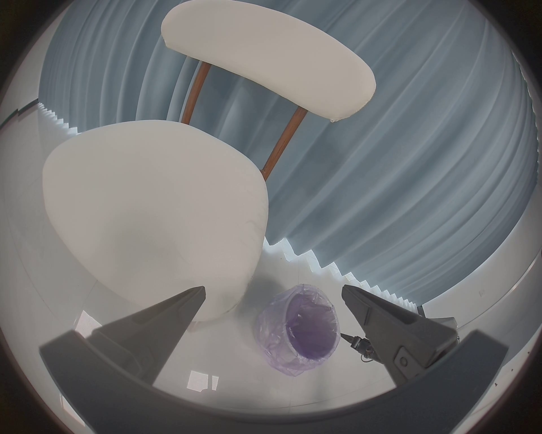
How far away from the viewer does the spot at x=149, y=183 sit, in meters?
Roughly 0.157 m.

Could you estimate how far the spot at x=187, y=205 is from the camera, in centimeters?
Depth: 17.1 cm.

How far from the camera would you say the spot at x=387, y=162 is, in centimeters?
Depth: 43.0 cm.

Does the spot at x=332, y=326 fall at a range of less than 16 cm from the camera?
no

